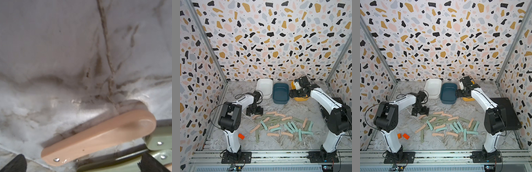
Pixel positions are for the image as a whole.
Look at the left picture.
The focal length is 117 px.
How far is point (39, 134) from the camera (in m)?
0.102
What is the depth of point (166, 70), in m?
0.078
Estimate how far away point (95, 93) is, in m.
0.085
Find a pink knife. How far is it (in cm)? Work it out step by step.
Pixel: (99, 138)
Opposite edges: (41, 156), (154, 117)
Size in pixels = √((154 - 41)² + (156 - 117)²) = 120 px
Actual size ≈ 9.8 cm
Distance from the camera = focal length · actual size / size in pixels = 117 · 9.8 / 120 = 9.6 cm
